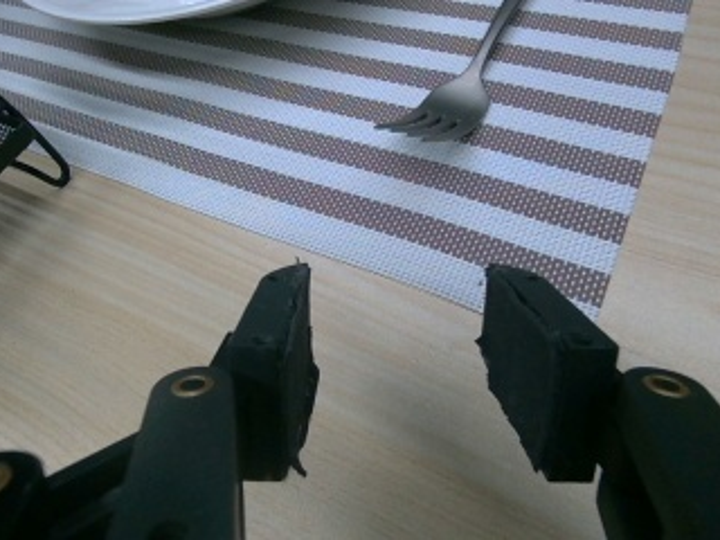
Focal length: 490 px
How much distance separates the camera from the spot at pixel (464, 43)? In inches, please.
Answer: 8.0 in
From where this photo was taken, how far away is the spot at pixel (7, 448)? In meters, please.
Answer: 0.145 m
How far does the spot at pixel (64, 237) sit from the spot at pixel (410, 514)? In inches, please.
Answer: 6.2 in
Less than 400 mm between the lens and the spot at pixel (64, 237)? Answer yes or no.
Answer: Yes
